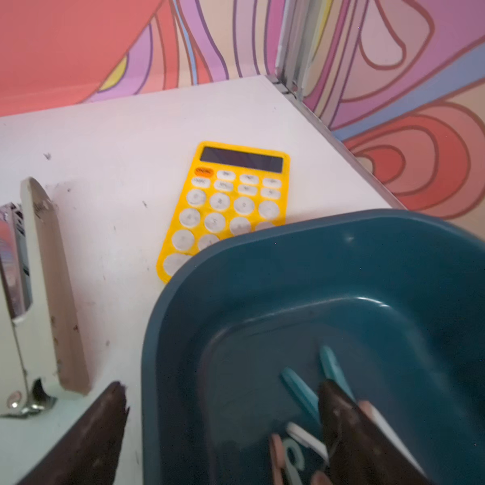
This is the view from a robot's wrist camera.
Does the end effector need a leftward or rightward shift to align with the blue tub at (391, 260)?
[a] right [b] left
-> a
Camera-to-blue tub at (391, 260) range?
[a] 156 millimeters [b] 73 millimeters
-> a
